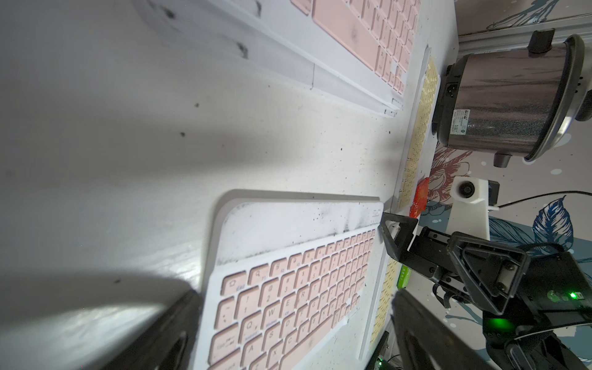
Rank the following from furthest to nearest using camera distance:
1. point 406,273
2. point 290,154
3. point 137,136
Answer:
point 406,273
point 290,154
point 137,136

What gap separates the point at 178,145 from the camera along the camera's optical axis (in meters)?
0.076

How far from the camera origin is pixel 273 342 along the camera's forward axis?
13.9 cm

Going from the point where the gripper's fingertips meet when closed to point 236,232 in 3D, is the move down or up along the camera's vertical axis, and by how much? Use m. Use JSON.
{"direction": "up", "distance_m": 0.027}

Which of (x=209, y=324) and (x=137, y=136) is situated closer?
(x=137, y=136)

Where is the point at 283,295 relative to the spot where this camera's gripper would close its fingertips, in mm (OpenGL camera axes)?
(-8, -21, -42)

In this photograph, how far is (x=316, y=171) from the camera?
146 mm

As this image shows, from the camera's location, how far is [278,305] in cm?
13.5

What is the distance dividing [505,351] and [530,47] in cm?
45.6

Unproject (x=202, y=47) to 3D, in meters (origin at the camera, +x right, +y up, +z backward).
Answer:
(-0.033, 0.045, -0.074)

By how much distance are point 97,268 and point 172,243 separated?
2.2 centimetres

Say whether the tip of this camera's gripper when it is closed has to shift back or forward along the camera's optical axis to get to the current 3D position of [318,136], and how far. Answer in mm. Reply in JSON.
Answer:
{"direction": "forward", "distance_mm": 44}

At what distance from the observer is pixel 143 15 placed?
0.199 feet

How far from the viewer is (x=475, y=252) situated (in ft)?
0.644

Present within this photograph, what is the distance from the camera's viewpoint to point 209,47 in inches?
2.98

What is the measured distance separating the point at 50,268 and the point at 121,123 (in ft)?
0.140

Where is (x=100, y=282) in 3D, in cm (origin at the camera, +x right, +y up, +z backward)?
(-6.3, -3.1, -6.8)

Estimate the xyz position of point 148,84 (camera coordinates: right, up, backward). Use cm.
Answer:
(-4.6, 2.9, -6.6)

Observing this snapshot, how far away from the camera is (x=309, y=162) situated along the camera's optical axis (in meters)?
0.138

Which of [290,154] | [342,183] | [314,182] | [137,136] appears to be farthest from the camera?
[342,183]

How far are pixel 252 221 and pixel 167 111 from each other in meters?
0.058

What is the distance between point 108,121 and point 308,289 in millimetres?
153

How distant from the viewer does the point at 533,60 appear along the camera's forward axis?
35.6 cm

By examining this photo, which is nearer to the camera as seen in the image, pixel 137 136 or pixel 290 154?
pixel 137 136

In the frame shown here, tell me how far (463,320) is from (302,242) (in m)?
0.769

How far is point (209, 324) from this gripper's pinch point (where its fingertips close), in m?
0.042

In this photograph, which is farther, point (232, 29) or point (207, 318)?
point (207, 318)
